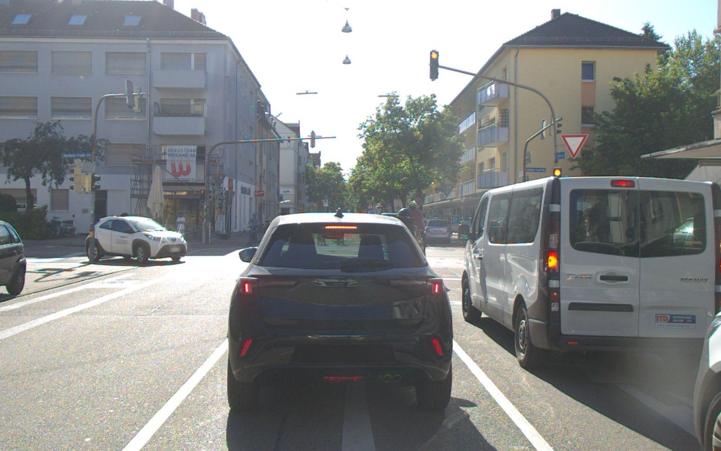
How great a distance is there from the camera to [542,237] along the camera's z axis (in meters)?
7.42

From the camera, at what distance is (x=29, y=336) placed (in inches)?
378

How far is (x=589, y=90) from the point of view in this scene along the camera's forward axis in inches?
1896

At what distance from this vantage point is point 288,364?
537 cm

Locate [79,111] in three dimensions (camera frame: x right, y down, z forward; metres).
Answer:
(-18.15, -7.03, 47.59)

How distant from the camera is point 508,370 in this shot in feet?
25.1

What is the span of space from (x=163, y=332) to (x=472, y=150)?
53824mm

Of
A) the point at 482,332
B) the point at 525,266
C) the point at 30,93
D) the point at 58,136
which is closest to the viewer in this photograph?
the point at 525,266

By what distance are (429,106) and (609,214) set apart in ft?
162

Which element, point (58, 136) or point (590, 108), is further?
point (590, 108)

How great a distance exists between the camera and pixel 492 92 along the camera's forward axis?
48698 mm

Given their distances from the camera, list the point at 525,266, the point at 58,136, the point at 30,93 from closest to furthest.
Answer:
the point at 525,266, the point at 58,136, the point at 30,93

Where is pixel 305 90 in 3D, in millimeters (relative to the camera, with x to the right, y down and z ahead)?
(-3584, -8270, 47591)

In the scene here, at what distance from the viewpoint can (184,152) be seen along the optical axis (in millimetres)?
45080

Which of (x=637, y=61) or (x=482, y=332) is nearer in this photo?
(x=482, y=332)

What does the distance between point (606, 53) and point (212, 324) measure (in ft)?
142

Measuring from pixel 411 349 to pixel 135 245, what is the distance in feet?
70.5

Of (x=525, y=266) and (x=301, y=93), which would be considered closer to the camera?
(x=525, y=266)

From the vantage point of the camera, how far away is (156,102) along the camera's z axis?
4747cm

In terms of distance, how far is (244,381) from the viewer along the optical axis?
5320 mm

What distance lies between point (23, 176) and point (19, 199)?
35.1 ft

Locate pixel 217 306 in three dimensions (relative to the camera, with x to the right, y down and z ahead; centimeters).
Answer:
(-246, 133, 1272)

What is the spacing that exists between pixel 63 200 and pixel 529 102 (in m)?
30.8
